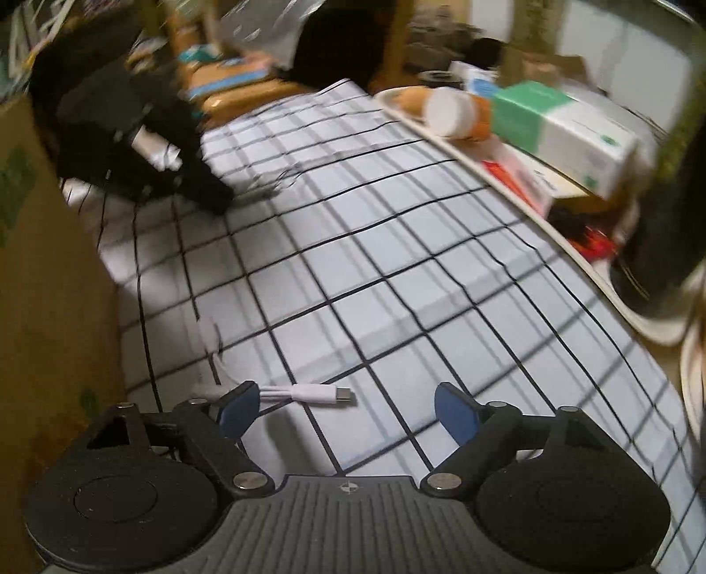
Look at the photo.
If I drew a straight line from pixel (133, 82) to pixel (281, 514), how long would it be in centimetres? 30.3 cm
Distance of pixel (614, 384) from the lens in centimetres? 16.3 cm
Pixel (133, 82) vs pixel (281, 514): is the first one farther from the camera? yes
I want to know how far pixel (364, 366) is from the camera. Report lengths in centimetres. 18.0 cm
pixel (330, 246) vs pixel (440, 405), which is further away pixel (330, 246)
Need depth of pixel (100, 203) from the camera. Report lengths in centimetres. 27.4 cm
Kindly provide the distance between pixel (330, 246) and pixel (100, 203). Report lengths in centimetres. 27.0 cm
